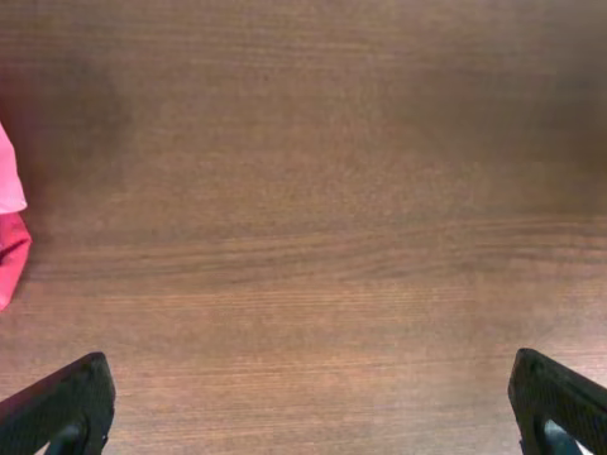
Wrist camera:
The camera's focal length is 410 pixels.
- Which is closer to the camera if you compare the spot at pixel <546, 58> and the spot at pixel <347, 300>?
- Closer: the spot at pixel <347, 300>
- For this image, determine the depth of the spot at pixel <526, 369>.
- It's 8.7 centimeters away.
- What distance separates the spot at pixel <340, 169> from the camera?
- It's about 31.6 centimeters away.
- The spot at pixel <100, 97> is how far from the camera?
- Maybe 31.5 centimeters.
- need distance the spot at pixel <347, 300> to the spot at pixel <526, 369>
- I get 21.1 centimeters.
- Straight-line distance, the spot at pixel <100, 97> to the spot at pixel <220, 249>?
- Looks like 15.0 centimeters.
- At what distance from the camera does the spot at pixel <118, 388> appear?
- 27.5 centimeters.
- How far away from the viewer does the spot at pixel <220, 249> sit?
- Its depth is about 29.8 centimeters.
